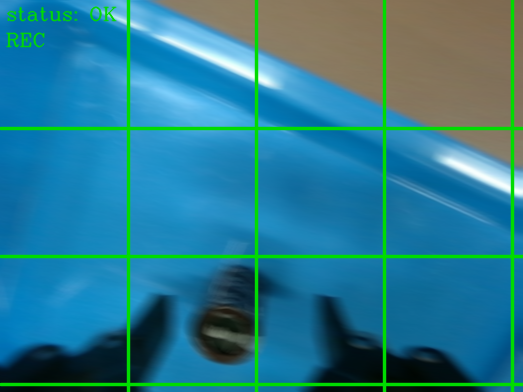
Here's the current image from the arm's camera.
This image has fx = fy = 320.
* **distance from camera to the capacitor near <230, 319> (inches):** 5
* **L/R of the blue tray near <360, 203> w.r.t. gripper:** right
